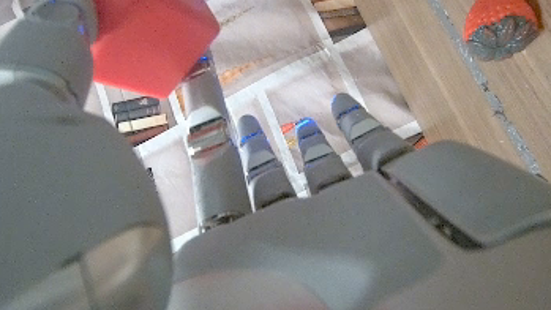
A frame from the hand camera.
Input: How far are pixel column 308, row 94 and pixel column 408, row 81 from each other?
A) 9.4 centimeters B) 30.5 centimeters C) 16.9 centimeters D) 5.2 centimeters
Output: C) 16.9 centimeters
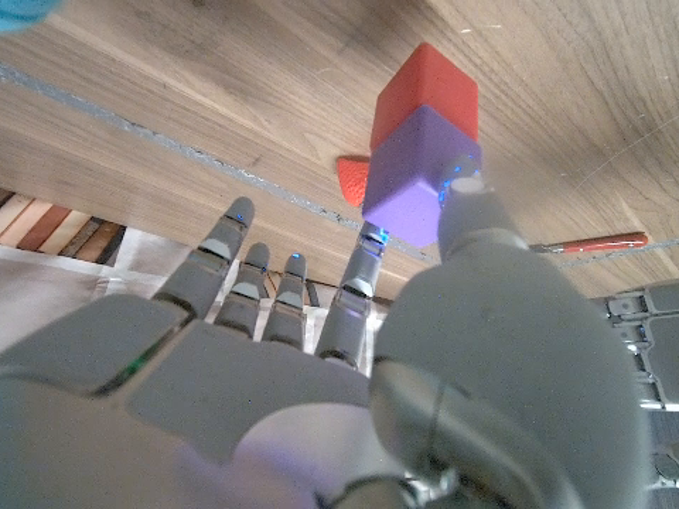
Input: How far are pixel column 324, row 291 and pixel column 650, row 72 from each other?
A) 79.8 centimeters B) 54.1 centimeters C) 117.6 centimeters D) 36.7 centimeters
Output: B) 54.1 centimeters
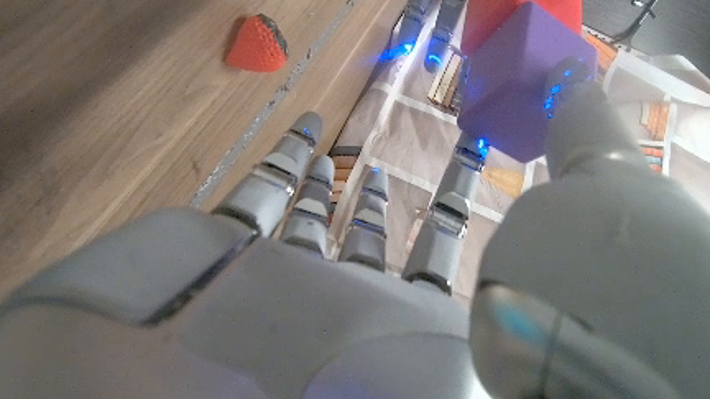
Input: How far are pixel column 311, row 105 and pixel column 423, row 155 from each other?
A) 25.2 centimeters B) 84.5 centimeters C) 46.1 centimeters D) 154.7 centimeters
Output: A) 25.2 centimeters
